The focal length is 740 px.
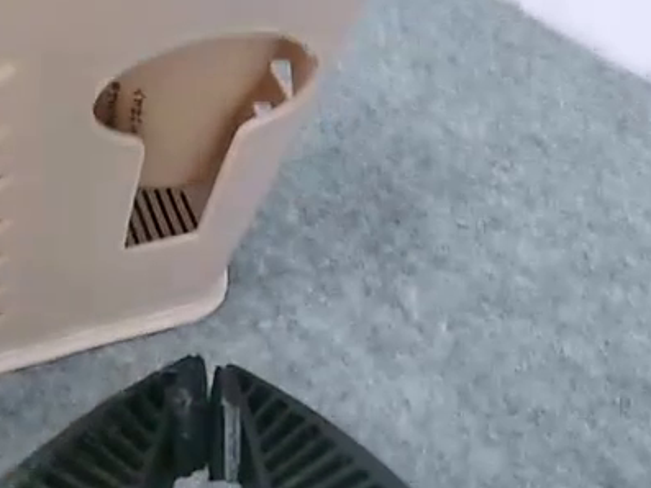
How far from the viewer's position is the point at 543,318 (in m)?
0.29

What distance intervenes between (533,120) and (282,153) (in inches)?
8.00

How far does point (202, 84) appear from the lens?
0.15 meters

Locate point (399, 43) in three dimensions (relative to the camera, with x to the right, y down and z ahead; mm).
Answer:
(34, -93, 347)

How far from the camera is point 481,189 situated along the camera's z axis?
314mm

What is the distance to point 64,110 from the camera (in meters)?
0.13

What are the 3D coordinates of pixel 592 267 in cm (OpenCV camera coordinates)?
(10.8, 1.0, 31.2)

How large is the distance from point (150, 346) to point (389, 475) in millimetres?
146

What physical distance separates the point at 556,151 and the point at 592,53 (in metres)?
0.08

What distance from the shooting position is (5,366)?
8.26 inches

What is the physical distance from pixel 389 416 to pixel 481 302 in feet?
0.21

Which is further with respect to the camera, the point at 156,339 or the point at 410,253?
the point at 410,253

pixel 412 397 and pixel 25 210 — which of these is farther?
pixel 412 397

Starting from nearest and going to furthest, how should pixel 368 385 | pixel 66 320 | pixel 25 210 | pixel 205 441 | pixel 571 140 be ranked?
1. pixel 205 441
2. pixel 25 210
3. pixel 66 320
4. pixel 368 385
5. pixel 571 140

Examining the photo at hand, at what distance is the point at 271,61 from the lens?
156mm

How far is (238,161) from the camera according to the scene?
0.17 metres

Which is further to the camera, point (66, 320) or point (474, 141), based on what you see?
point (474, 141)

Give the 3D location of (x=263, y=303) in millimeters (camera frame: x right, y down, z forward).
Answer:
(-21, 21, 252)

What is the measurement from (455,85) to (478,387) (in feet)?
0.48

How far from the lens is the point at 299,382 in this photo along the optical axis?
242mm

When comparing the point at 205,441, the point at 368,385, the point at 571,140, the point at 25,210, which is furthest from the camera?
the point at 571,140

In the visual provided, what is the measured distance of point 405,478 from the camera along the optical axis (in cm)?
23.8
